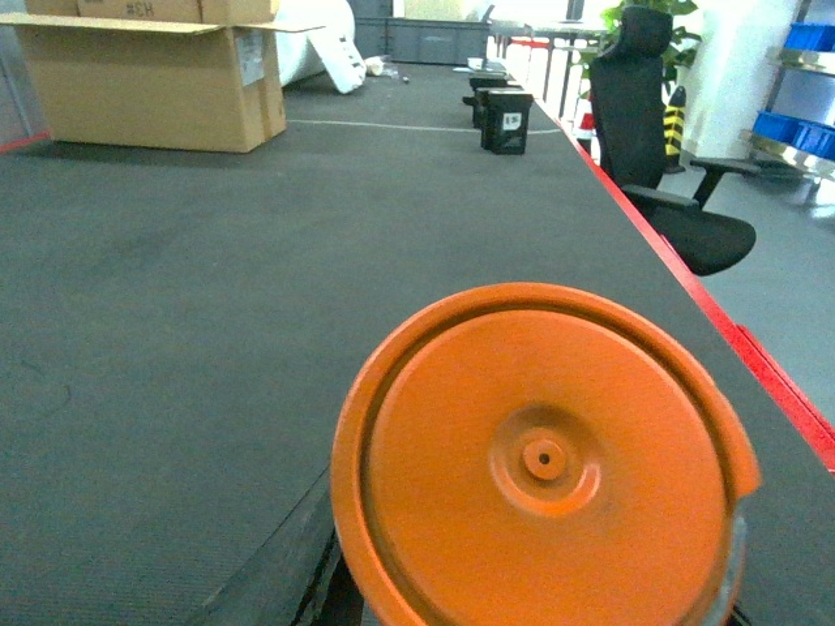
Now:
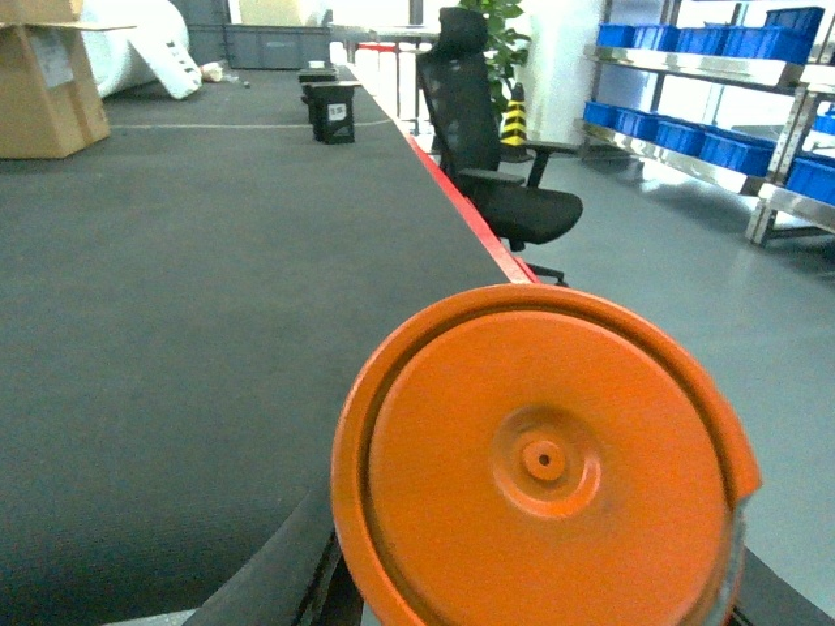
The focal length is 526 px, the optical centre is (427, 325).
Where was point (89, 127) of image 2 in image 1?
[270, 122]
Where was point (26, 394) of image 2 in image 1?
[229, 431]
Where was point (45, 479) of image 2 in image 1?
[253, 547]
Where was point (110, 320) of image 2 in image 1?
[301, 348]
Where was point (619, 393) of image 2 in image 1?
moved
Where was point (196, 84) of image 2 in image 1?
[361, 78]
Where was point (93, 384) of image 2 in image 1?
[292, 429]
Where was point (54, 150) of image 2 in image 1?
[240, 145]
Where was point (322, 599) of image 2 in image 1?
on the gripper
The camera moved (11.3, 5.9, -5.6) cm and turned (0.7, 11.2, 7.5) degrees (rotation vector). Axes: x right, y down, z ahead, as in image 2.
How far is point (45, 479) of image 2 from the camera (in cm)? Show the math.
Match in image 1: (253, 547)
Lens distortion: small
Corrected for the turn = (253, 547) rotated by (-0.7, -11.2, -7.5) degrees = (163, 604)
Disparity in y = 604 - 479 = 125 px
Pixels from centre = 604 - 325 = 279 px
Depth = (focal length × move down - pixels from centre × move ahead) / disparity = (526 × 5.9 - 279 × (-5.6)) / 125 = (3103.4 - (-1562.4)) / 125 = 4665.8 / 125 = 37.3 cm
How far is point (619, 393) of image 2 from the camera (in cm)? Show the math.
Match in image 1: it moved, so can't triangulate
Estimated depth ≈ 6.5 cm
